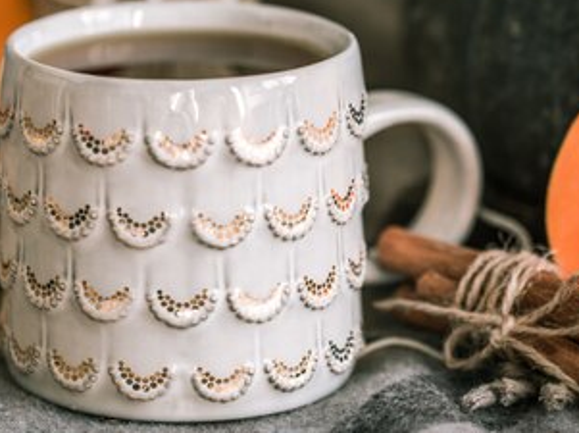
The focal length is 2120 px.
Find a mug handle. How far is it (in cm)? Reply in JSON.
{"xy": [445, 168], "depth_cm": 60.4}
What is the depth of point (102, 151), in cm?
51.4
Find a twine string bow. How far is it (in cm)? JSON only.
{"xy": [501, 316], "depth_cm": 54.8}
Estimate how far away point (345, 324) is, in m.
0.549
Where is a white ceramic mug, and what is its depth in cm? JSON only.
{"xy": [195, 218], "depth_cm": 51.6}
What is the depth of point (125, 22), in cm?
57.6
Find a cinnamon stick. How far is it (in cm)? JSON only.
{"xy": [572, 366], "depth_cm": 54.1}
